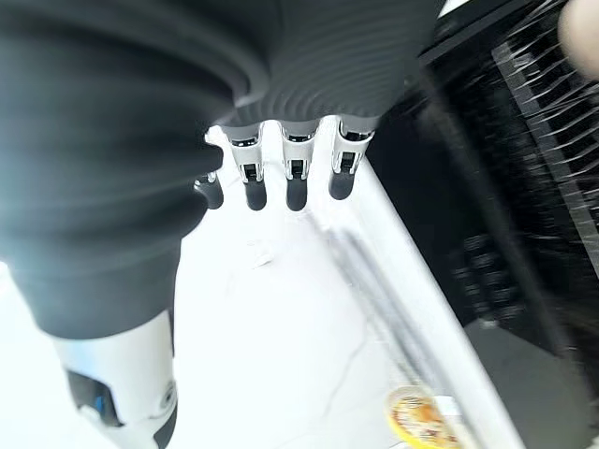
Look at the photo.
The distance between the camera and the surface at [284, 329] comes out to 717 mm.
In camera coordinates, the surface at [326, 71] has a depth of 74 mm.
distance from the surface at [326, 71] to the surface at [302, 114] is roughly 18 mm
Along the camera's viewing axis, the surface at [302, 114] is 91 mm out.
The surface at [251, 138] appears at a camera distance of 142 mm.
